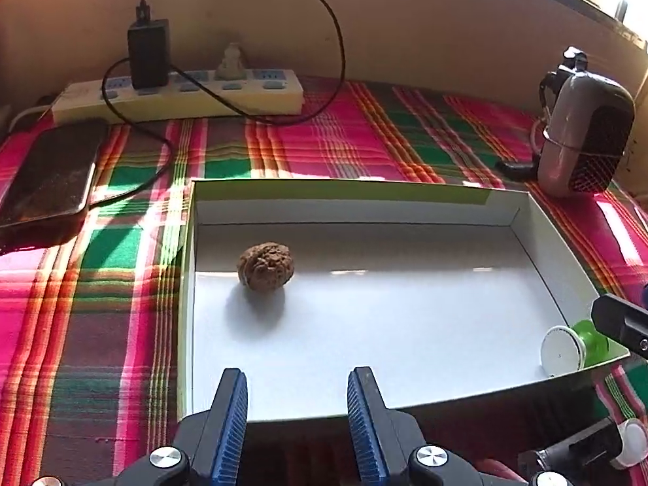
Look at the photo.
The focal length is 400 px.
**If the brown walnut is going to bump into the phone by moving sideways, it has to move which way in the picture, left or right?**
Left

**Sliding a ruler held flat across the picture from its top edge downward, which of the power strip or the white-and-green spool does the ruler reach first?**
The power strip

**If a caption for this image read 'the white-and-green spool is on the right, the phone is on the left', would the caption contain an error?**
No

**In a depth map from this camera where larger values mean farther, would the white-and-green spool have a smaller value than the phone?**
Yes

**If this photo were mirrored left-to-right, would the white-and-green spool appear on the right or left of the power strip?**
Left

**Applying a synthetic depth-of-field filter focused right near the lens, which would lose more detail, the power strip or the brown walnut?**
The power strip

